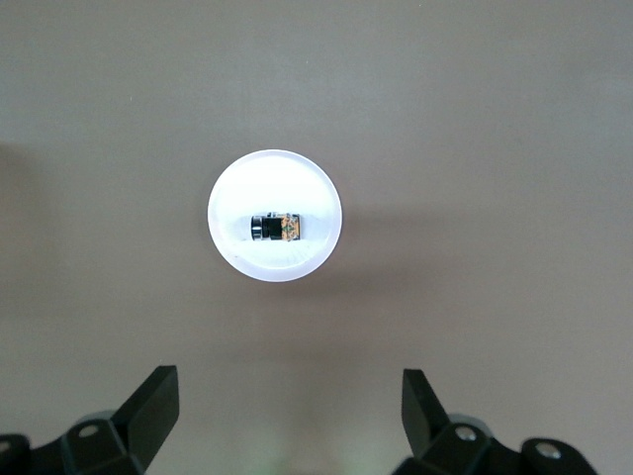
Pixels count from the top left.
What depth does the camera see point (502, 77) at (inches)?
19.9 inches
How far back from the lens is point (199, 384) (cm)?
60.6 centimeters
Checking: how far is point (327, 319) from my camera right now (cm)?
58.1 centimeters
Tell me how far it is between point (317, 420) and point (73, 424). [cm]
40.2 centimeters
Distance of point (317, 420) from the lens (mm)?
619 millimeters
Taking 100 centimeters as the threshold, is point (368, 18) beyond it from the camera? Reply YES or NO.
NO
